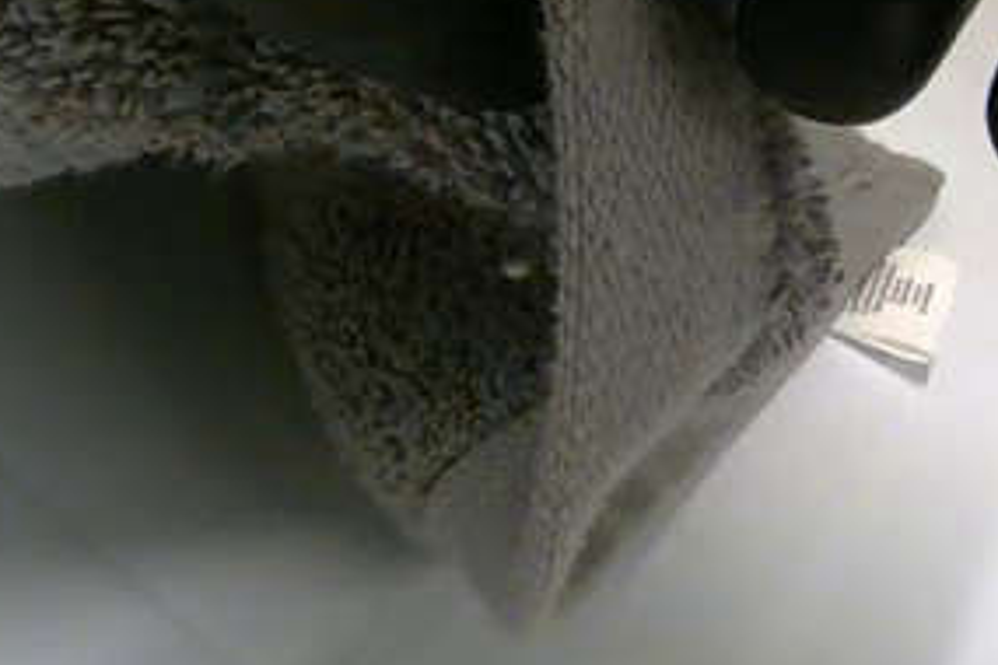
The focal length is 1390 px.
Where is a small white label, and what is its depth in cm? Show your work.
Location: (894, 299)
Opposite edges: (862, 284), (944, 324)
Size in pixels = √((944 − 862)² + (324 − 284)²) = 91 px
Actual size ≈ 2.1 cm
Distance from the camera = focal length × actual size ÷ size in pixels = 1390 × 2.1 ÷ 91 = 32.1 cm
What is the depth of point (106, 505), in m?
0.18
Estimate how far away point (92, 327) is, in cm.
19.9
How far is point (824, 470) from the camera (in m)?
0.26
